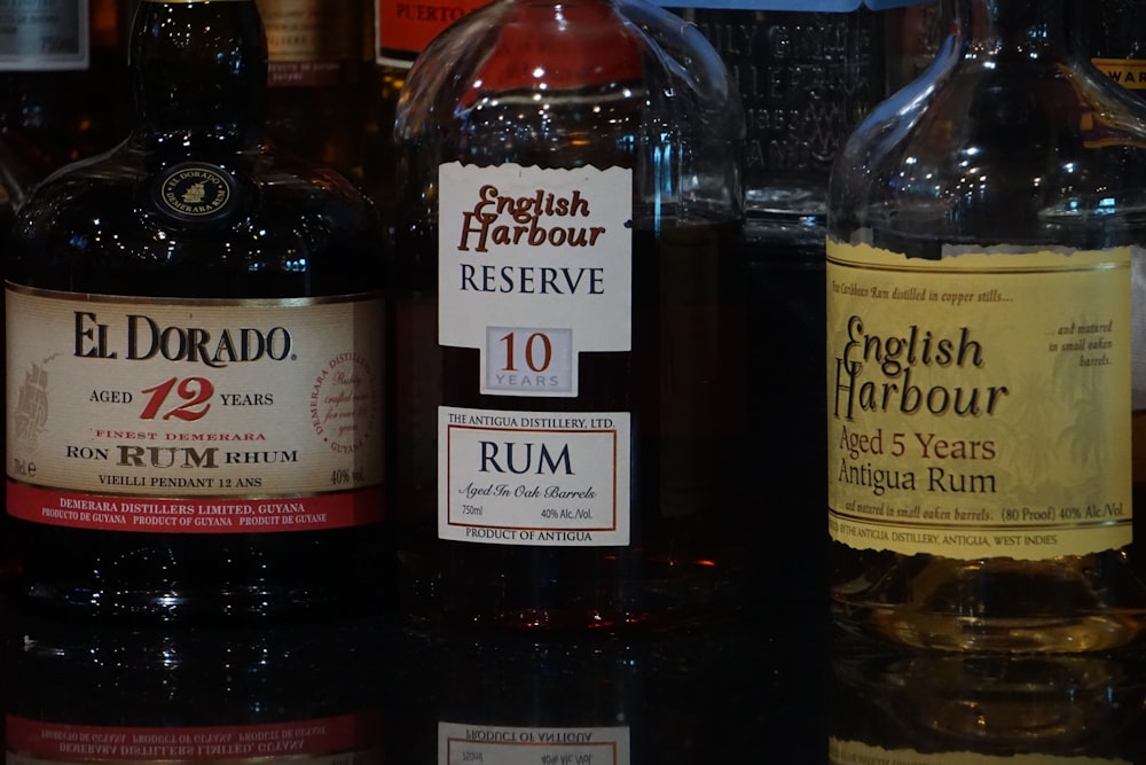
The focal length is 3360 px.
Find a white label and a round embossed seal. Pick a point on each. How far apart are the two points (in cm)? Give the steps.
White label: pixel (534, 271), depth ≈ 85.8 cm
Round embossed seal: pixel (195, 190), depth ≈ 86.9 cm
Gap in the image plane ≈ 9.0 cm
Depth gap = 86.9 − 85.8 = 1.1 cm
Distance = √(gap in the image plane² + depth gap²) = √(9.0² + 1.1²) = 9.1 cm
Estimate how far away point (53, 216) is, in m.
0.878
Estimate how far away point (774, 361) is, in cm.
91.2
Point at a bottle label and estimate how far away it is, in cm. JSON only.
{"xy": [979, 403], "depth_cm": 84.2}
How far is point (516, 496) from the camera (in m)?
0.864
